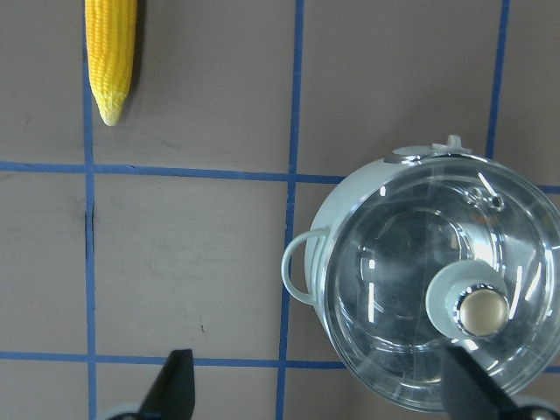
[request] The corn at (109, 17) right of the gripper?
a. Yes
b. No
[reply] b. No
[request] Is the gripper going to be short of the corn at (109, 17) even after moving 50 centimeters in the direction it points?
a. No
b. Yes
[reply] a. No
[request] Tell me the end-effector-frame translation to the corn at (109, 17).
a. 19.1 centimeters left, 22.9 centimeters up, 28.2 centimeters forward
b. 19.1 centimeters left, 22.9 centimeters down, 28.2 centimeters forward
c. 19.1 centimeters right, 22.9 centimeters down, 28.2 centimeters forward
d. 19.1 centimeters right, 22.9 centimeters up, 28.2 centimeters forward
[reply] a. 19.1 centimeters left, 22.9 centimeters up, 28.2 centimeters forward
